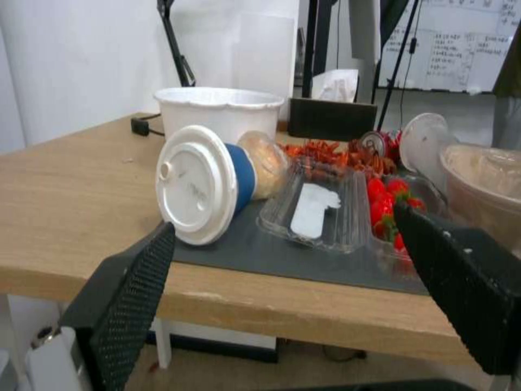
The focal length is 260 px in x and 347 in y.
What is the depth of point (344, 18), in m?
2.261
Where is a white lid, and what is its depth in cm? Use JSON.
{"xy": [196, 181], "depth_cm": 24.0}
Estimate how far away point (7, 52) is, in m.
0.811
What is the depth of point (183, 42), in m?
0.763
